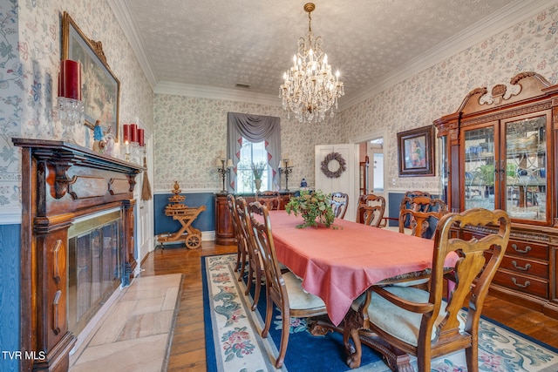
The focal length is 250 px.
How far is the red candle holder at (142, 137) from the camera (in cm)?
296.2
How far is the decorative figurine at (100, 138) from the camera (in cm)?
199.8
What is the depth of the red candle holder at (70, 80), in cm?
137.6
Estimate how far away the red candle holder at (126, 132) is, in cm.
272.7
